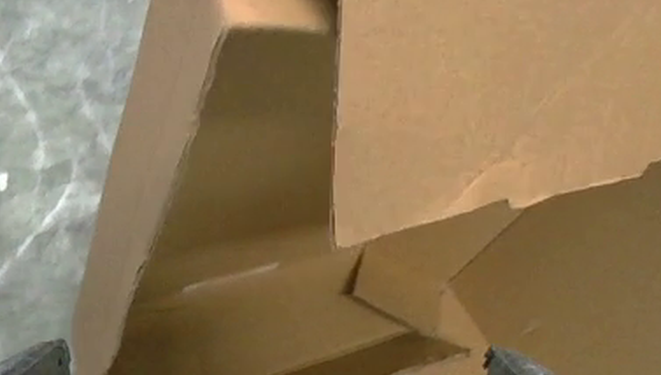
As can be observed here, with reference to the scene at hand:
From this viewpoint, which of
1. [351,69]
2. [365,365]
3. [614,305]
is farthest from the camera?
[365,365]

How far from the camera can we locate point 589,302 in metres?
0.386

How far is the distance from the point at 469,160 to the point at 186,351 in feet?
0.775

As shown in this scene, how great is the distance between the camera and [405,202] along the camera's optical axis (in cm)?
18.5

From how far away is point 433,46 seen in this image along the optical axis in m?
0.173

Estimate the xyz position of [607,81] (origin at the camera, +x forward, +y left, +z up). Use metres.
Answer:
(0.211, -0.075, 0.028)

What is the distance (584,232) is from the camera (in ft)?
1.234

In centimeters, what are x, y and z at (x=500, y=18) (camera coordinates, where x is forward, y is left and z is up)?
(18.1, -3.9, 3.9)

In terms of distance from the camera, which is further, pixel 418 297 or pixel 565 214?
pixel 418 297

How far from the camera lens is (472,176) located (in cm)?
19.5

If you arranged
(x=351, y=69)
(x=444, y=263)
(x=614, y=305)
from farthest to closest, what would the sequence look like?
(x=444, y=263), (x=614, y=305), (x=351, y=69)

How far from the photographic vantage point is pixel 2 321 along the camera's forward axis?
0.357 m

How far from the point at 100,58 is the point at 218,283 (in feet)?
0.535

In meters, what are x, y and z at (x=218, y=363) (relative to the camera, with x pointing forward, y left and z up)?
(0.385, 0.058, -0.091)

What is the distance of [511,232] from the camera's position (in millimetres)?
415

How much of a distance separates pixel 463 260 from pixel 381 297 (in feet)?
0.173

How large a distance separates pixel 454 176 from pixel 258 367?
0.770 ft

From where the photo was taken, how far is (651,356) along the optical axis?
366mm

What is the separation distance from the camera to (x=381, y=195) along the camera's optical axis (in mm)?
179

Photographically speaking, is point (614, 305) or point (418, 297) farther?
point (418, 297)

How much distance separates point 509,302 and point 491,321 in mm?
23

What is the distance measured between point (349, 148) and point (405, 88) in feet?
0.060
